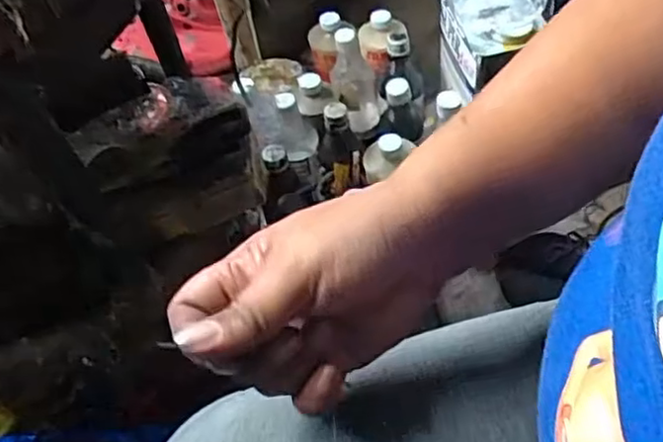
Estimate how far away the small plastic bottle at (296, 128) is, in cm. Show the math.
Endpoints: (289, 91), (299, 155)
Physical size ≈ 8.4 cm
Apparent size = sqrt((299 - 289)^2 + (155 - 91)^2) = 65 px
Focal length ≈ 670 px
Depth = focal length * physical size / apparent size = 670 * 8.4 / 65 = 86.6 cm
